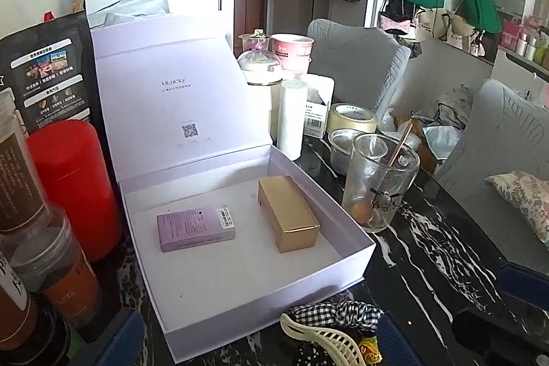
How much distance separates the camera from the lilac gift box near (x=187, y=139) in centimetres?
39.7 cm.
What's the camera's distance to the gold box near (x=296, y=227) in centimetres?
33.7 cm.
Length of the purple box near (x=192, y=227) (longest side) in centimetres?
9.0 cm.
